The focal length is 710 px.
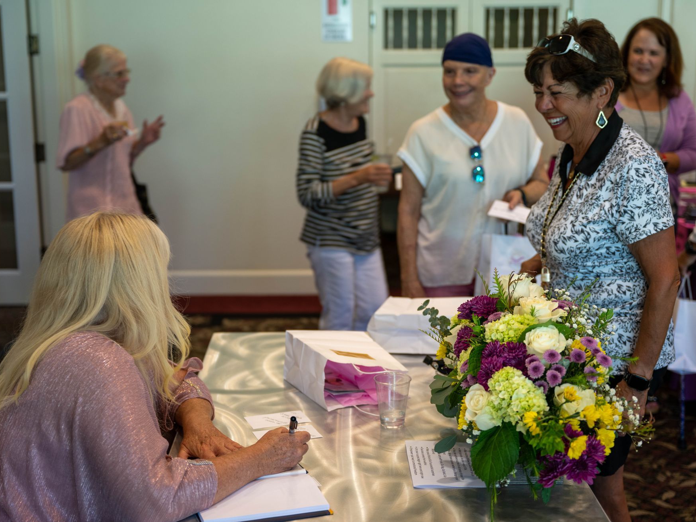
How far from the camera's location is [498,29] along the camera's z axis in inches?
198

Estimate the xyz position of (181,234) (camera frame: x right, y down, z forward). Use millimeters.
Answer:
(-1250, -200, 5351)

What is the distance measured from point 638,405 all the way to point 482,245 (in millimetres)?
1177

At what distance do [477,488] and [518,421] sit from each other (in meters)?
0.19

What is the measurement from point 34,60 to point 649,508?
183 inches

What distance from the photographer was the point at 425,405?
1.69 m

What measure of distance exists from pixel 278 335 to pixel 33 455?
1.09 meters

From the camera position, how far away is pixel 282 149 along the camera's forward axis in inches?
206

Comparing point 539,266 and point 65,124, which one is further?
point 65,124

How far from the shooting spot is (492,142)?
2.64m

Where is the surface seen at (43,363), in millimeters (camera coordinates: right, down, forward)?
(-516, 173, 1210)

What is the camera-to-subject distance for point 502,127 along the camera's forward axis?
2.67 meters

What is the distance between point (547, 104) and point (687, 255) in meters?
1.61

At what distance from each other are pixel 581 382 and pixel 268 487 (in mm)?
587

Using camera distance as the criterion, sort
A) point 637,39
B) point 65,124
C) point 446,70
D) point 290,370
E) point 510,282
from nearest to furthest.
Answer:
point 510,282, point 290,370, point 446,70, point 637,39, point 65,124

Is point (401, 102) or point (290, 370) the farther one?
point (401, 102)

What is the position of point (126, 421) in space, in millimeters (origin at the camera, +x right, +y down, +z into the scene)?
(-363, 264, 1170)

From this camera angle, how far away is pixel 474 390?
127 centimetres

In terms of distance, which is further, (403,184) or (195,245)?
(195,245)

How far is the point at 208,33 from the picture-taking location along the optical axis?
16.6 feet

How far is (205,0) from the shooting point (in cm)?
504

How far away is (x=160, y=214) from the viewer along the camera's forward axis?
17.5ft

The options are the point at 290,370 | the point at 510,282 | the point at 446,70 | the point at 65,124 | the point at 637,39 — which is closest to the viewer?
the point at 510,282
